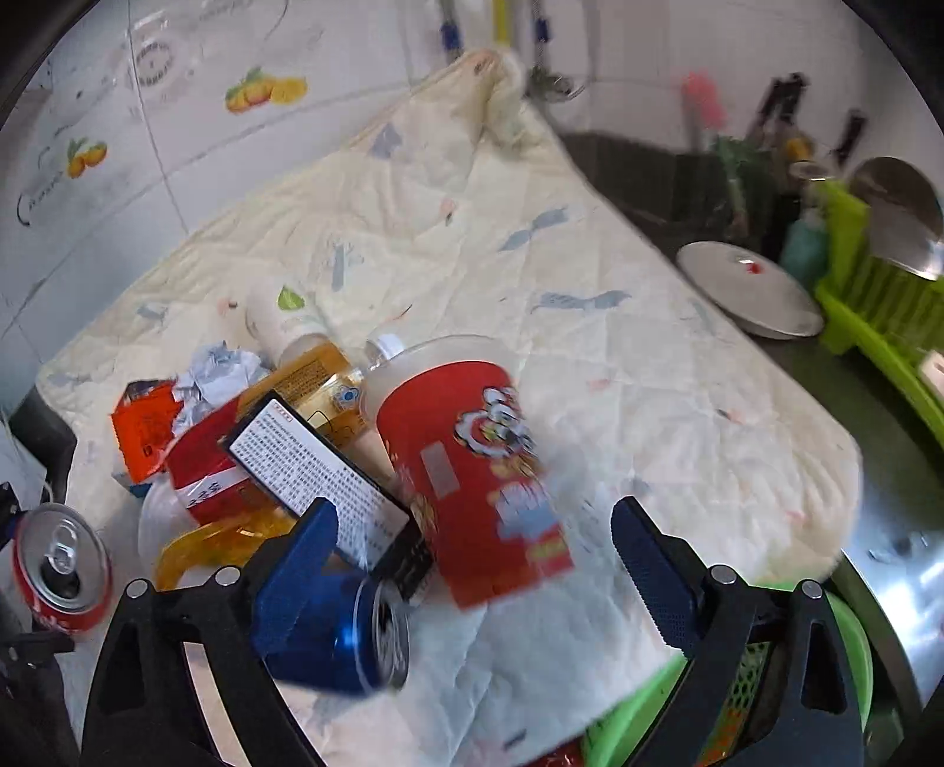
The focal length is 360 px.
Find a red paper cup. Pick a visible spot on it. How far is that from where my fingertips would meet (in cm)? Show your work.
Where the fingertips would meet: at (473, 501), depth ≈ 12.9 cm
Red paper cup: at (472, 472), depth ≈ 14.4 cm
Ahead = object depth − fingertip depth = 14.4 − 12.9 = 1.5 cm
Right of the fingertips ≈ -0.1 cm
Down from the fingertips ≈ -0.8 cm
Total distance = √(ahead² + right² + down²) = √(1.5² + (-0.1)² + (-0.8)²) = 1.7 cm
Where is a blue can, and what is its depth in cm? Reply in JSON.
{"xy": [353, 636], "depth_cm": 10.9}
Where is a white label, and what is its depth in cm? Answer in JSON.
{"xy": [318, 472], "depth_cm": 16.9}
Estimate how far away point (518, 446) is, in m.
0.155
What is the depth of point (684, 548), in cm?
7.6
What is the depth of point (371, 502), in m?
0.177
